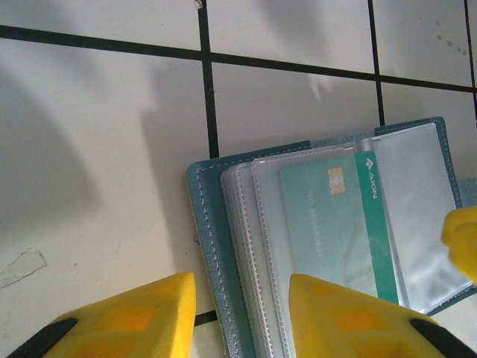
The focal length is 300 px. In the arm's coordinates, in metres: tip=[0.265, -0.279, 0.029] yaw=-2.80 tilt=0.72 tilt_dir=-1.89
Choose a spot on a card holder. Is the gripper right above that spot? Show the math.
Card holder: pixel (203, 224)
Where the gripper would land: (221, 277)
Gap right in the picture ≈ -0.008 m
Gap up in the picture ≈ 0.020 m
Picture right, in the arm's axes = (cos(yaw), sin(yaw)) = (cos(-2.80), sin(-2.80)) = (-0.942, -0.335)
Picture up, in the arm's axes = (-sin(yaw), cos(yaw)) = (0.335, -0.942)
Move = gap right × picture right + gap up × picture up = -0.008 × (-0.942, -0.335) + 0.020 × (0.335, -0.942) = (0.014, -0.016) m
Target = tip + move = (0.265, -0.279) + (0.014, -0.016) = (0.279, -0.295) m
Distance to move = √(0.014² + (-0.016)²) = 0.021 m
Lined up (within 0.02 m)? 0.021 ≥ 0.02, so no
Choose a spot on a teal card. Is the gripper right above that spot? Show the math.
Teal card: pixel (328, 224)
Where the gripper would land: (221, 277)
Gap right in the picture ≈ 0.047 m
Gap up in the picture ≈ 0.018 m
Picture right, in the arm's axes = (cos(yaw), sin(yaw)) = (cos(-2.80), sin(-2.80)) = (-0.942, -0.335)
Picture up, in the arm's axes = (-sin(yaw), cos(yaw)) = (0.335, -0.942)
Move = gap right × picture right + gap up × picture up = 0.047 × (-0.942, -0.335) + 0.018 × (0.335, -0.942) = (-0.038, -0.033) m
Target = tip + move = (0.265, -0.279) + (-0.038, -0.033) = (0.227, -0.312) m
Distance to move = √((-0.038)² + (-0.033)²) = 0.050 m
Lined up (within 0.02 m)? 0.050 ≥ 0.02, so no
